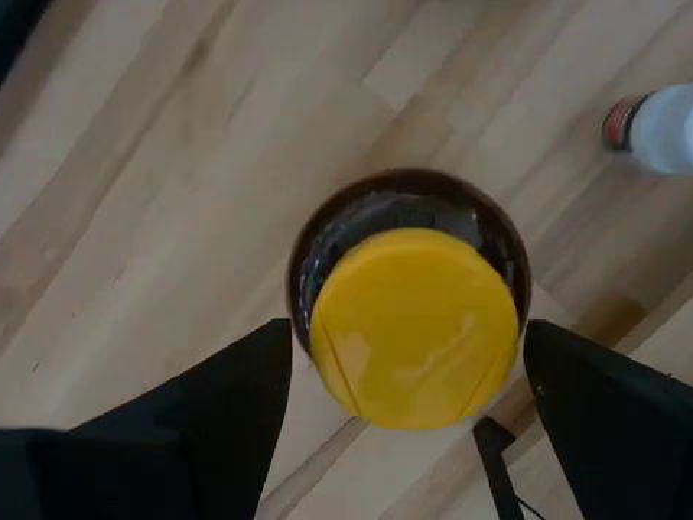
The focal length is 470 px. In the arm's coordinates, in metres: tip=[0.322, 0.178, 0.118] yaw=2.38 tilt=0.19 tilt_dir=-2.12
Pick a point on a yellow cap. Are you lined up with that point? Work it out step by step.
Yellow cap: at (413, 325)
Going straight down, the gripper lands at: (418, 346)
Error right in the picture ~ -0.002 m
Error up in the picture ~ 0.008 m
Picture right, in the arm's axes = (cos(yaw), sin(yaw)) = (cos(2.38), sin(2.38)) = (-0.724, 0.690)
Picture up, in the arm's axes = (-sin(yaw), cos(yaw)) = (-0.690, -0.724)
Move = error right * picture right + error up * picture up = -0.002 * (-0.724, 0.690) + 0.008 * (-0.690, -0.724) = (-0.004, -0.007) m
New position = tip + move = (0.322, 0.178) + (-0.004, -0.007) = (0.318, 0.171) m
Length of the move = sqrt((-0.004)**2 + (-0.007)**2) = 0.008 m
Lined up (within 0.02 m)? 0.008 < 0.02, so yes
